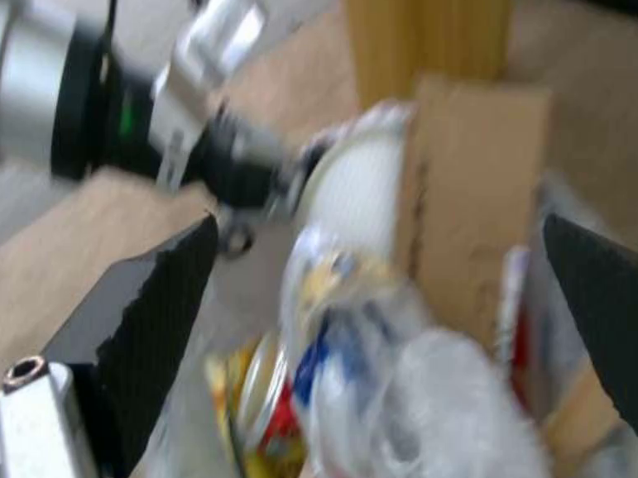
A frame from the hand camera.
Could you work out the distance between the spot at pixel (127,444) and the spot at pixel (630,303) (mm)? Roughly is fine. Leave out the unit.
109
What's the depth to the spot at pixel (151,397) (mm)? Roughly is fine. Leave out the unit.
91
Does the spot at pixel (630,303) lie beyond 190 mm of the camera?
no
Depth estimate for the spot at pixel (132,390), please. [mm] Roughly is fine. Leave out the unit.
84
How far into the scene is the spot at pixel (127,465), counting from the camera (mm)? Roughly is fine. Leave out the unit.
81
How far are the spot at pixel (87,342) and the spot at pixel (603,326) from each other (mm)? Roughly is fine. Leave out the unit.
115
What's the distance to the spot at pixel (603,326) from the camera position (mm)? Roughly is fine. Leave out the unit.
95
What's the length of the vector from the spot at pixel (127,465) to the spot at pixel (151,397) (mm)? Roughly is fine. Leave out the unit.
12
